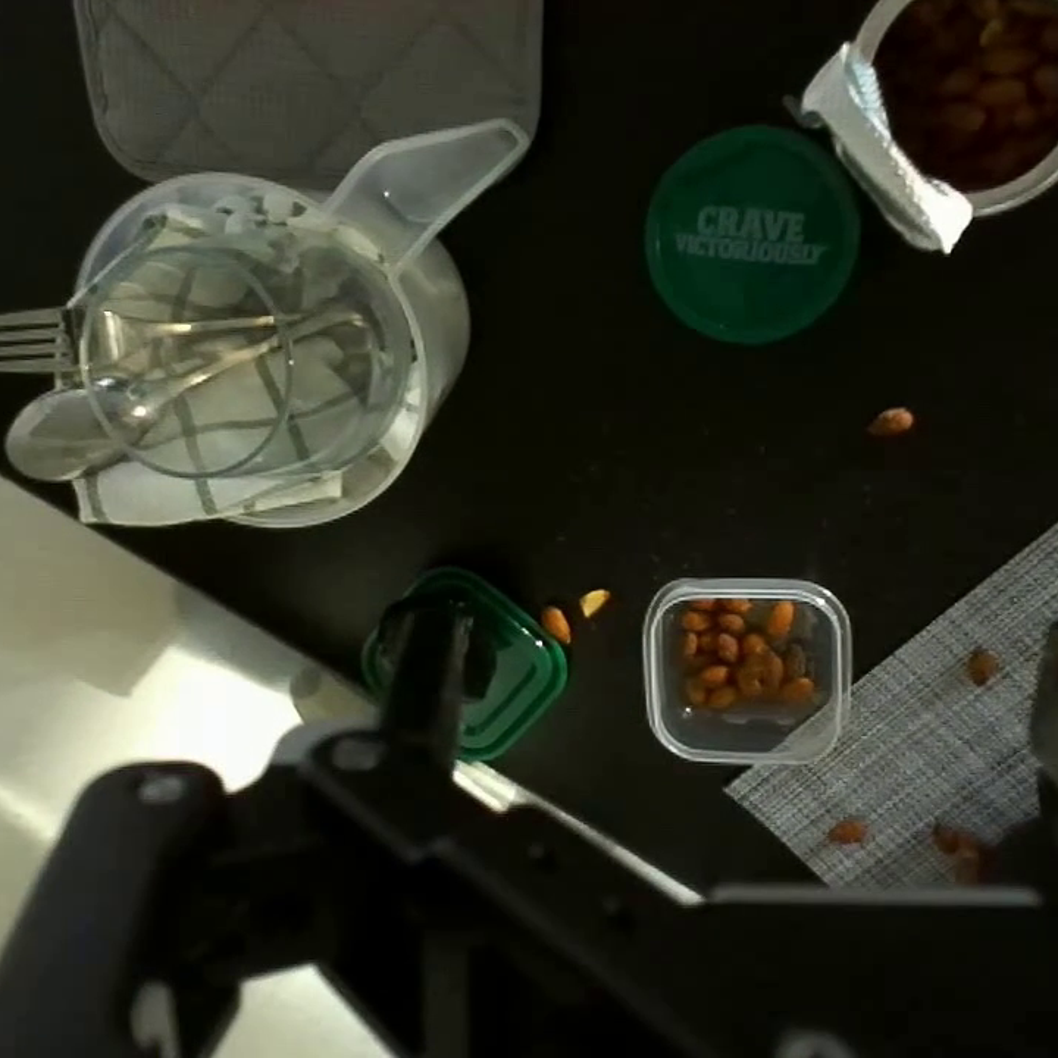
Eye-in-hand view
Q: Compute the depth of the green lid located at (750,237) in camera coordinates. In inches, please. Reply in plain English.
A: From the lens, the green lid located at (750,237) is about 17.7 in away.
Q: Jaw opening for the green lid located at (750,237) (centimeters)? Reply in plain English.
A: The width of the green lid located at (750,237) is 8.7 cm.
